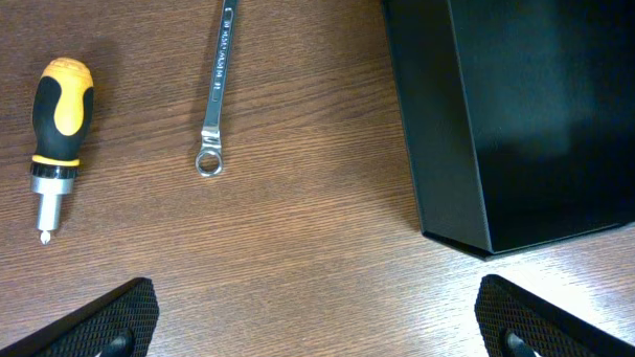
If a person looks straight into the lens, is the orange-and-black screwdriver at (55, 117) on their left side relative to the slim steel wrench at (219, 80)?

No.

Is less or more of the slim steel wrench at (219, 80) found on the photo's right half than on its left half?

Less.

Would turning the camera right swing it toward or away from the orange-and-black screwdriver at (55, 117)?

Away from.

